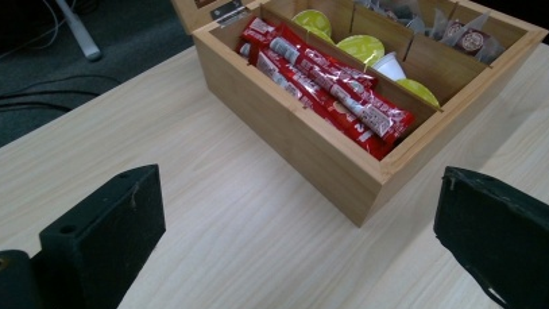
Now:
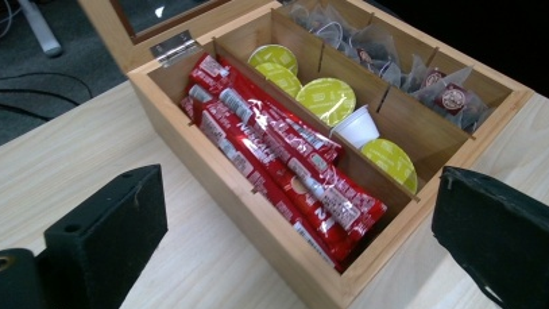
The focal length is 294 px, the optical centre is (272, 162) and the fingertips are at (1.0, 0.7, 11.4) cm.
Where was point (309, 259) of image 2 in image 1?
[353, 151]
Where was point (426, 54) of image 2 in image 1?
[448, 10]
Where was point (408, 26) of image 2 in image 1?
out of view
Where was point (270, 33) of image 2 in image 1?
[306, 2]
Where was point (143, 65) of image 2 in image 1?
[204, 25]
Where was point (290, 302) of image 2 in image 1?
[332, 215]
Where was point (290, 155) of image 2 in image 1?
[332, 83]
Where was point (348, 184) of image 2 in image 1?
[382, 100]
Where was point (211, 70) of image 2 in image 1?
[260, 29]
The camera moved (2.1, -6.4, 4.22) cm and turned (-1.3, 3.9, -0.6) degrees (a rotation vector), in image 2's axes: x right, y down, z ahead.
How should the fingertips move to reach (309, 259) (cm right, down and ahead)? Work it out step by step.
Same point in image 1: (353, 151)
Lens distortion: small
Without the rotation = (353, 151) rotated by (1.3, -3.9, 0.6) degrees = (332, 145)
Parallax in y = 145 - 259 = -114 px
Pixels from centre = 145 - 162 = -17 px
Depth = (focal length * move down - pixels from centre * move ahead) / parallax = (294 * (-6.4) - (-17) * 4.22) / (-114) = (-1881.6 - (-71.74)) / (-114) = -1809.86 / (-114) = 15.9 cm
Right of the camera = (x - centre x) * depth / focal length = (309 - 272) * 15.9 / 294 = 2.0 cm
Down from the camera = (y - centre y) * depth / focal length = (259 - 162) * 15.9 / 294 = 5.2 cm
From the fingertips = (right, down, depth) - fingertips = (2.0, 5.2, 15.9) - (1.0, 0.7, 11.4) = (1.0, 4.5, 4.5) cm
Between the fingers? no
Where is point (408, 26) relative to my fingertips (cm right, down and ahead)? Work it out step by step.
Same point in image 1: out of view, so can't triangulate
Depth: about 27.1 cm
Right of the camera: about 12.6 cm
Down from the camera: about -12.7 cm
From the fingertips = (right, down, depth) - fingertips = (12.6, -12.7, 27.1) - (1.0, 0.7, 11.4) = (11.6, -13.4, 15.7) cm
Between the fingers? no
